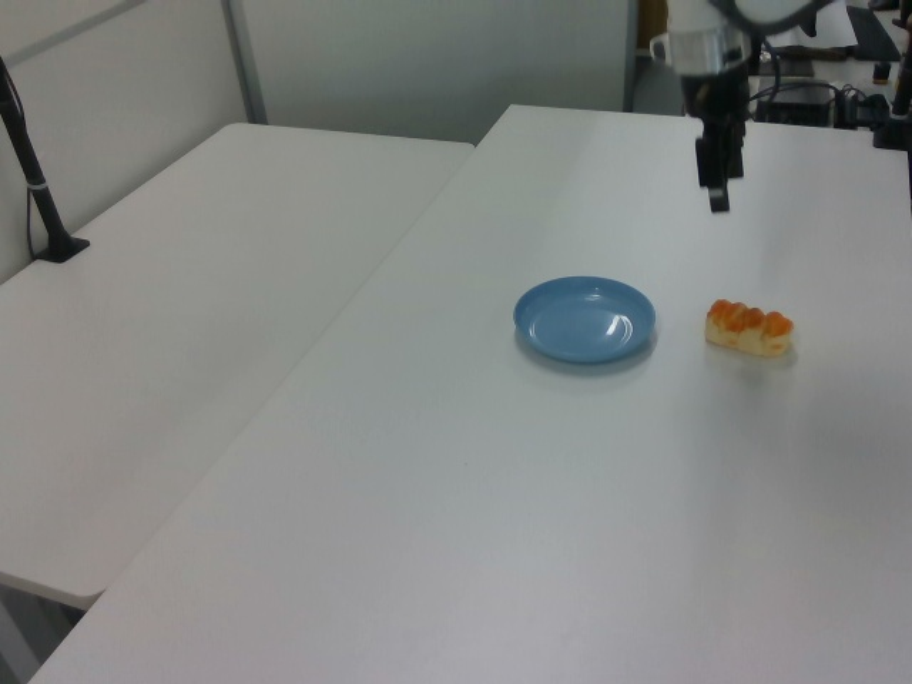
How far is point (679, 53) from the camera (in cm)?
98.5
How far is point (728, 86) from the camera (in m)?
0.989
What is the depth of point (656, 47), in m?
1.050
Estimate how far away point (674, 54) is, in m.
0.994
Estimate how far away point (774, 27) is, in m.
0.850
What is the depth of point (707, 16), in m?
0.945
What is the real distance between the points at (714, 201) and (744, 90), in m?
0.131
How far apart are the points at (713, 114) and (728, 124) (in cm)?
4.5
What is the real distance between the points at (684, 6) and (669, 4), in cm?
2.5
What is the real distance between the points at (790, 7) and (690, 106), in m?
0.203
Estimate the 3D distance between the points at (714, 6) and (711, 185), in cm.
19.8
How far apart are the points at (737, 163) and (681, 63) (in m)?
0.185
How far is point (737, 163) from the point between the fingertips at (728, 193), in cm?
4.8
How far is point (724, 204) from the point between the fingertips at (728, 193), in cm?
5.7
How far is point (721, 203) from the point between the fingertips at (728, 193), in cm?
5.9
